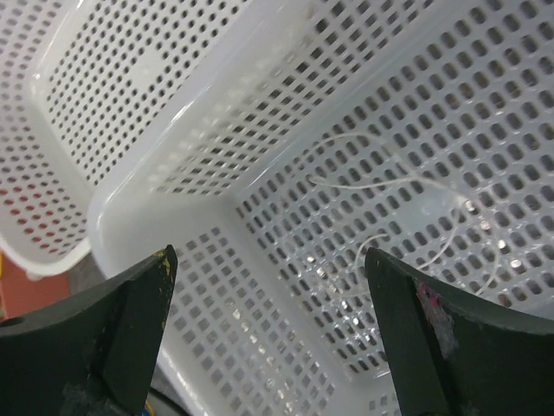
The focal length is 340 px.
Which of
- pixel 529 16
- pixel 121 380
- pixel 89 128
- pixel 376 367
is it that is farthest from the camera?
pixel 89 128

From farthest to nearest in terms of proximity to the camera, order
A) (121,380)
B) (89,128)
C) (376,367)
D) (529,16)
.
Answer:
(89,128) → (376,367) → (529,16) → (121,380)

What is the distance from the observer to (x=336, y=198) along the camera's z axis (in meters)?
0.254

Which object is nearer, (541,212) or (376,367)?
(541,212)

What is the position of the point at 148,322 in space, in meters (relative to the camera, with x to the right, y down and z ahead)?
(-0.043, 0.039, 0.115)

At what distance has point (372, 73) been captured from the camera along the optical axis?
0.225 metres

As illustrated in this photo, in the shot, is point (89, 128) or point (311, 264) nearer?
point (311, 264)

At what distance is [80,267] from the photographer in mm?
391

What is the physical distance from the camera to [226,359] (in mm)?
226

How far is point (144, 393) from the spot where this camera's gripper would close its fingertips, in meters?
0.069

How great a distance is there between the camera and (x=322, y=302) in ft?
0.894

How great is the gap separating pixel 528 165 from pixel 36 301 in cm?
47.2

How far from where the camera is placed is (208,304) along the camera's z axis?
9.38 inches

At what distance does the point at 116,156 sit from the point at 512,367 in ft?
1.143

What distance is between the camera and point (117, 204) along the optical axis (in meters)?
0.206

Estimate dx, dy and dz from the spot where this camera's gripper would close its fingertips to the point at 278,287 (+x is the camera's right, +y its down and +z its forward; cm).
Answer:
(0.4, 4.4, 13.2)

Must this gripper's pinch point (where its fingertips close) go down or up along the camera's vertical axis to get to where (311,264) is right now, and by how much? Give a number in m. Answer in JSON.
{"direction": "down", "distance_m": 0.024}

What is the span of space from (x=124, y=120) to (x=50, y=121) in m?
0.102

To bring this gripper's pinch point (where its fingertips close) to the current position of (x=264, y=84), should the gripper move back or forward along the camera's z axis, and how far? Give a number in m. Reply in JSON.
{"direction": "forward", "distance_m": 0.037}

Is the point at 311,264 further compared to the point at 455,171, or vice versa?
the point at 311,264

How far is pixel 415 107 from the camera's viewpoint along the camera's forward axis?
8.76 inches

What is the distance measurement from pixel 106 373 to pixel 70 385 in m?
0.016

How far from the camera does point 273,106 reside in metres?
0.205

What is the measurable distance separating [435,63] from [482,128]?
0.051 metres

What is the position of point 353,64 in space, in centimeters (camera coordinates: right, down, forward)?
(4.9, -9.1, 21.3)

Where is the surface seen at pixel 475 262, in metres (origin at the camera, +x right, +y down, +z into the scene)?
(0.134, 0.036, 0.225)

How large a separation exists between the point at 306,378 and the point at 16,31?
0.401m
